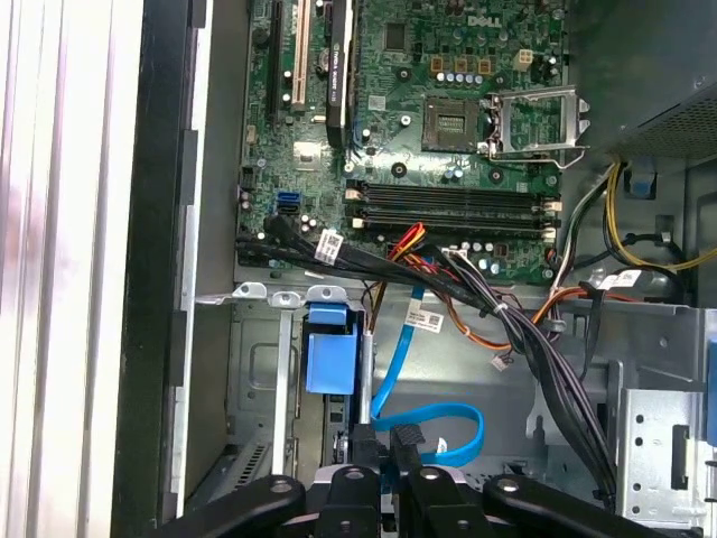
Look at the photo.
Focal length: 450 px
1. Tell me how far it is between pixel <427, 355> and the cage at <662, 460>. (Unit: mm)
Around 178 millimetres
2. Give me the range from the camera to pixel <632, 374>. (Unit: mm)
Around 243 millimetres
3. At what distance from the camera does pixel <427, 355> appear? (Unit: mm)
Around 354 millimetres
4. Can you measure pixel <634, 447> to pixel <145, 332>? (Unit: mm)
Around 217 millimetres
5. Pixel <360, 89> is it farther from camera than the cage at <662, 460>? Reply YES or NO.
YES
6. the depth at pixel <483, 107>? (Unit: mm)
Around 343 millimetres
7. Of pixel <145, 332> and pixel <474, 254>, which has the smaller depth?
Pixel <145, 332>
